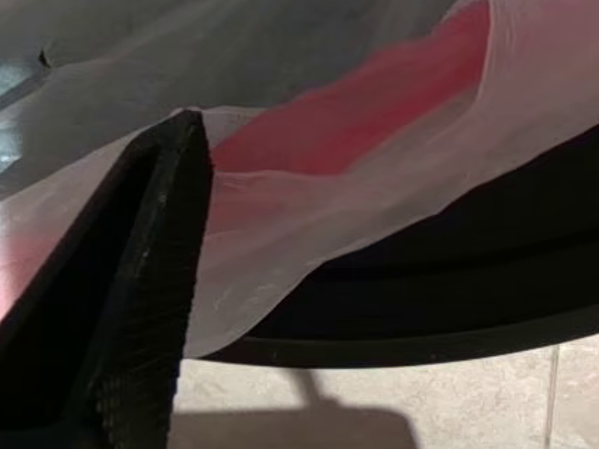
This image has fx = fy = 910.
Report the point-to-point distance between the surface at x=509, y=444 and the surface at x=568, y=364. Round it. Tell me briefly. approx 7 cm
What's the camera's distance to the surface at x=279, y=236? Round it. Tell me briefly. About 12 cm.
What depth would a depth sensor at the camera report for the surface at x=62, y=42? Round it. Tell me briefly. 15 cm or so.
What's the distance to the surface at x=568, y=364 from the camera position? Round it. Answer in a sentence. The camera is 51 cm from the surface at x=568, y=364.
